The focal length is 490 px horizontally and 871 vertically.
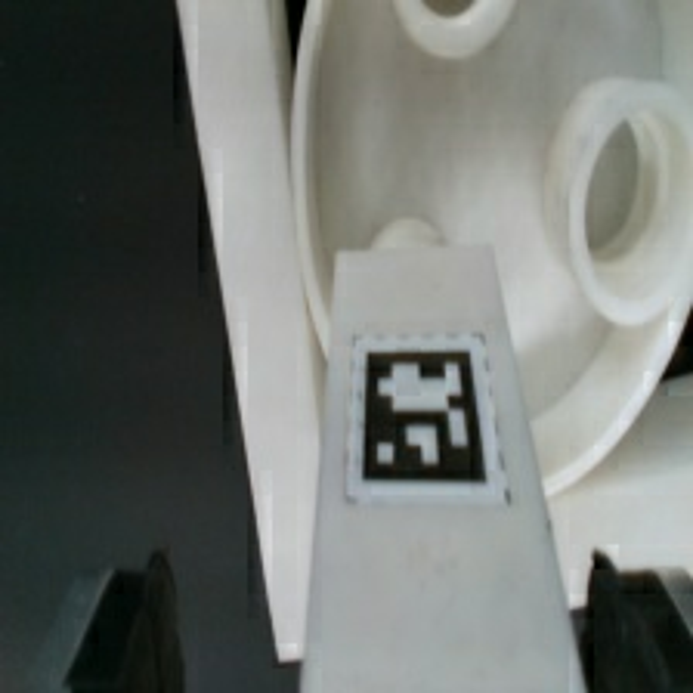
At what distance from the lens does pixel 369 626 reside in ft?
0.23

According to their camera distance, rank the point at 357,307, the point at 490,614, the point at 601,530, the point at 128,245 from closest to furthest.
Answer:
the point at 490,614, the point at 357,307, the point at 601,530, the point at 128,245

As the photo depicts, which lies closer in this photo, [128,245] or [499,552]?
[499,552]

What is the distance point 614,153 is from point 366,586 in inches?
4.16

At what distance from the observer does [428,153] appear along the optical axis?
0.450ft

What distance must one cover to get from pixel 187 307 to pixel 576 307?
11.9 centimetres

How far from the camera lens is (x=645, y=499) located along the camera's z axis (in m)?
0.13

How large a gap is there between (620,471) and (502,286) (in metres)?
0.04

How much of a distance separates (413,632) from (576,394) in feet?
0.31

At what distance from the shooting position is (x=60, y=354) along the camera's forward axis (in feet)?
0.53

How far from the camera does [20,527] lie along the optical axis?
17.4 cm

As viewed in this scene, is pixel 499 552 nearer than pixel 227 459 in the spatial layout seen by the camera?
Yes

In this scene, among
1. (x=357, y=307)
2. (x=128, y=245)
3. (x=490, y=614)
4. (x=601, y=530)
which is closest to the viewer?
(x=490, y=614)

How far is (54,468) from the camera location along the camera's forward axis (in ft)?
0.56

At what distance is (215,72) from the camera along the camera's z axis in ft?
0.38

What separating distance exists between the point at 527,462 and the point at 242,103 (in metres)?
0.08

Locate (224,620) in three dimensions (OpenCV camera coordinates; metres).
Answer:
(-0.046, 0.057, 0.178)

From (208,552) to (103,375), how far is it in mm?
49

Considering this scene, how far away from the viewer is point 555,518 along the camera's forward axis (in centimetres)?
13.4

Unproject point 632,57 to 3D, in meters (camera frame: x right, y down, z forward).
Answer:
(0.073, -0.042, 0.128)

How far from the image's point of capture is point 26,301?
6.25 inches

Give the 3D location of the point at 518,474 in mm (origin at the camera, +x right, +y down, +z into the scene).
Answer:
(27, 12, 80)

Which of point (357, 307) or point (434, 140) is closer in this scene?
point (357, 307)
